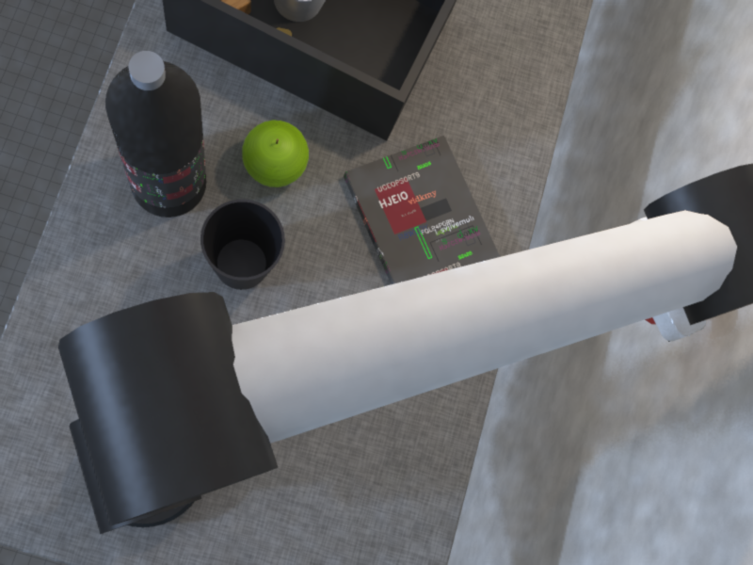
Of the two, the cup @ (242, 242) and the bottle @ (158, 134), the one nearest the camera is the bottle.
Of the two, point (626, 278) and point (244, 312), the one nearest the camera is point (626, 278).
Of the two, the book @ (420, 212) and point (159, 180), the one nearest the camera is point (159, 180).
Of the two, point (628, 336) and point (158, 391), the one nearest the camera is point (158, 391).
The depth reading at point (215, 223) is 103 centimetres.
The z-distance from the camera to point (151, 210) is 110 centimetres.
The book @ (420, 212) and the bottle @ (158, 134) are 37 centimetres apart.
